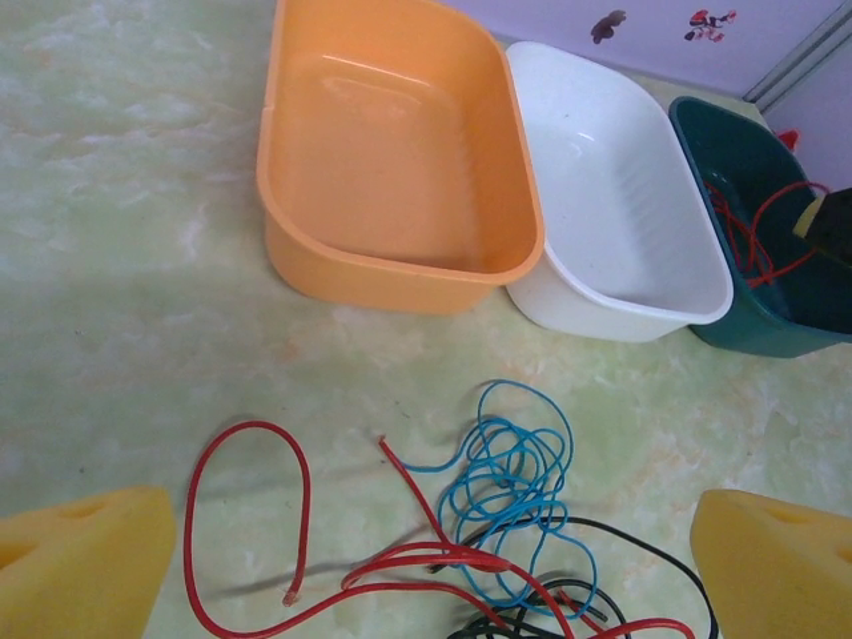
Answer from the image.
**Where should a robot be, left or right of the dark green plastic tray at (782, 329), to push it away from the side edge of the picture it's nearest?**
Right.

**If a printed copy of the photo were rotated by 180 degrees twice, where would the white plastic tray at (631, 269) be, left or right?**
Right.

